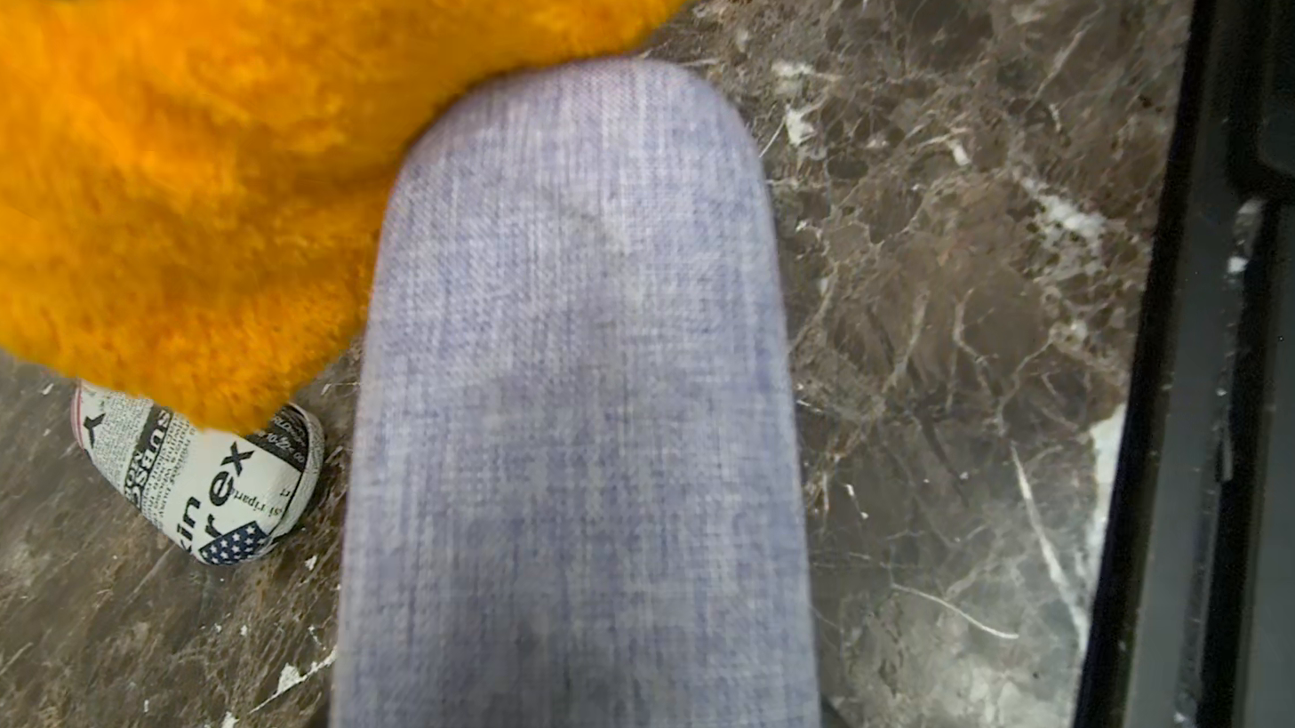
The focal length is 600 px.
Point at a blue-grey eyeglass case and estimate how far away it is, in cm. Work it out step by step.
Pixel: (577, 484)
Edges: (351, 481), (799, 481)
Span in pixels = 799 - 351 = 448 px
Physical span: about 5.9 cm
Distance from the camera = focal length * physical span / span in pixels = 600 * 5.9 / 448 = 7.9 cm
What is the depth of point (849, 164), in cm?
21.3
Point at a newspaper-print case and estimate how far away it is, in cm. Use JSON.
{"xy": [208, 493], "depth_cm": 21.0}
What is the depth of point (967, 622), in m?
0.147
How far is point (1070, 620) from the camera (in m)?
0.140
